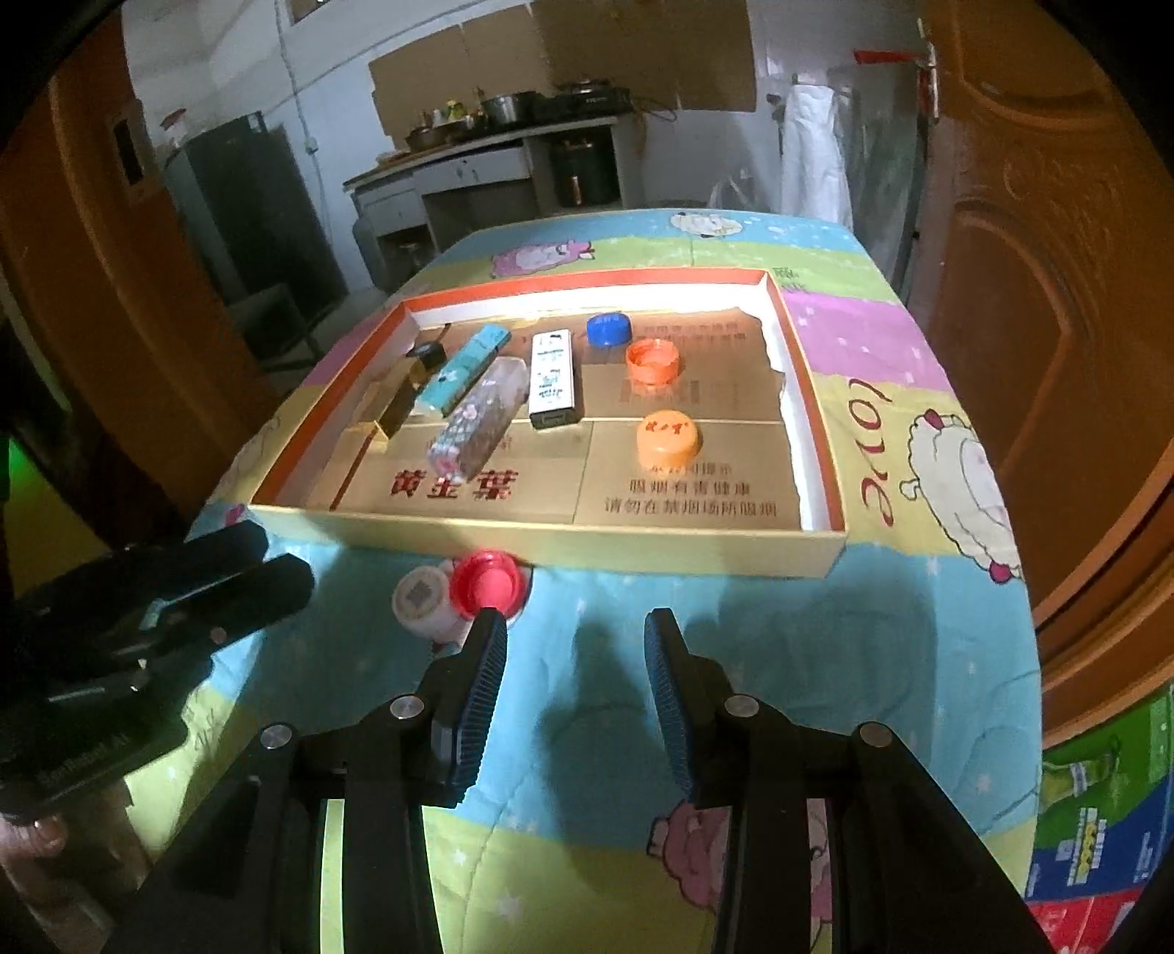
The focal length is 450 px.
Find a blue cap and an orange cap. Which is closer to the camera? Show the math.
Blue cap: pixel (609, 329), depth ≈ 28.1 cm
Orange cap: pixel (666, 439), depth ≈ 20.9 cm
Depths: 20.9 < 28.1
Closer to the camera: orange cap
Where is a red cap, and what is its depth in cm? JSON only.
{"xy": [486, 577], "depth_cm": 19.1}
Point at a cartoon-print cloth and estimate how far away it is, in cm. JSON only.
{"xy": [572, 846], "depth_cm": 12.0}
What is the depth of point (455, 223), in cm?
166.2
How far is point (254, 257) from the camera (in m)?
1.811
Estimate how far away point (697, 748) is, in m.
0.071
